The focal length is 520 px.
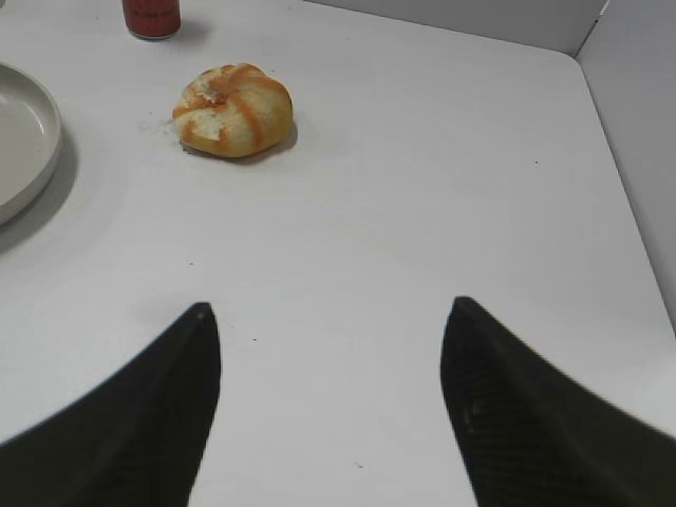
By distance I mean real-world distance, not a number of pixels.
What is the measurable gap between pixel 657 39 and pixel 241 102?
34.2cm

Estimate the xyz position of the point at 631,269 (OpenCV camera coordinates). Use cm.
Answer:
(20.9, 2.6, 37.6)

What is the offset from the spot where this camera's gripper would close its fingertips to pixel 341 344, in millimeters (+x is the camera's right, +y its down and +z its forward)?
(2, 43, 200)

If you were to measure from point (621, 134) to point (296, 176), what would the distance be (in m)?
0.295

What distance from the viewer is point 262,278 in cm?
34.8

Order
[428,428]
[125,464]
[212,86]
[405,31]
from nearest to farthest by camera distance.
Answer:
1. [125,464]
2. [428,428]
3. [212,86]
4. [405,31]

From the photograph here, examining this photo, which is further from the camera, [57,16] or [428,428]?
[57,16]

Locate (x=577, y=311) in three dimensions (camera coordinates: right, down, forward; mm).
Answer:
(158, 51, 348)

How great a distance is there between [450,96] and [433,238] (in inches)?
7.39

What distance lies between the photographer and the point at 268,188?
40.1cm

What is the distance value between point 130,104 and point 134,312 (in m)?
0.212

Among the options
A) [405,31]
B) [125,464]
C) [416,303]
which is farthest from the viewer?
[405,31]

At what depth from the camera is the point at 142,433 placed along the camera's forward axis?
6.9cm

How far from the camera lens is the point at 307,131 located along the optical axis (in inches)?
17.66

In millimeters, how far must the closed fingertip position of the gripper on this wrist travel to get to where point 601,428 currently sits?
61

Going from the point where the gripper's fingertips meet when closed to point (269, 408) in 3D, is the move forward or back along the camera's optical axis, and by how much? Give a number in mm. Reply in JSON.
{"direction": "forward", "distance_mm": 174}

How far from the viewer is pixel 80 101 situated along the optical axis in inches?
17.70

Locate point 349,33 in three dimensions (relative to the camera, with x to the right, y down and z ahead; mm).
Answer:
(9, -218, 564)

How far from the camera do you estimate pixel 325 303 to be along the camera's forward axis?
33.9cm

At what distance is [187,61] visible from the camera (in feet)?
1.637

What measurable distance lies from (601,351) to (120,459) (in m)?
0.331

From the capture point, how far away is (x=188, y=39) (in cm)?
52.3

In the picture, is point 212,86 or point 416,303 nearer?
point 416,303

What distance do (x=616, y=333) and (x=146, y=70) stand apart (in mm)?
445

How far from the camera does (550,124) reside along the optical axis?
0.489m

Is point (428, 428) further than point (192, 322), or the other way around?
point (428, 428)

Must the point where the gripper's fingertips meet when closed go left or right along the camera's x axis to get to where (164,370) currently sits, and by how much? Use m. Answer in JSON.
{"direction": "left", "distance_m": 0.028}
